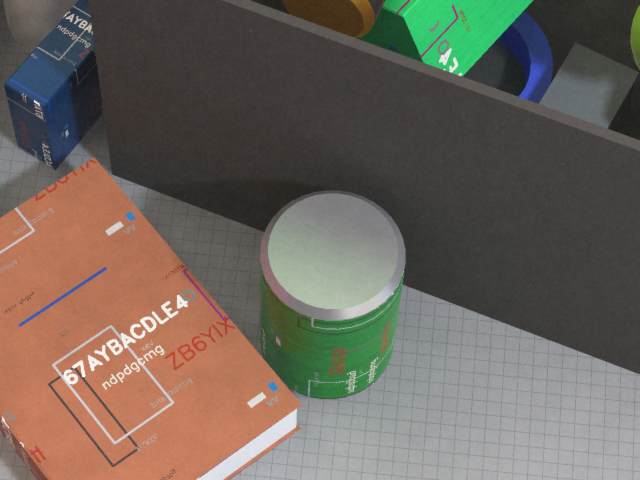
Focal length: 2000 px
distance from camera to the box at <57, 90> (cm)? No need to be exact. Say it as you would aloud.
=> one hundred ten centimetres
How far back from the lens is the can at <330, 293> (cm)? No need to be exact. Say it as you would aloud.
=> one hundred centimetres
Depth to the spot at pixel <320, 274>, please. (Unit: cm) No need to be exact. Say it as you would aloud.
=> one hundred centimetres
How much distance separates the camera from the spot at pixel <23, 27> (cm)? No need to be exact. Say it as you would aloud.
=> one hundred seventeen centimetres
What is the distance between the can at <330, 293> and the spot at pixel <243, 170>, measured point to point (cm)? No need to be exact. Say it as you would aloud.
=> twelve centimetres
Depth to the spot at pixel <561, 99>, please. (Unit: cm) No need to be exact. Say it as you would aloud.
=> one hundred fourteen centimetres
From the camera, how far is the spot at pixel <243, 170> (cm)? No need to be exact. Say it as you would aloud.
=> one hundred eight centimetres
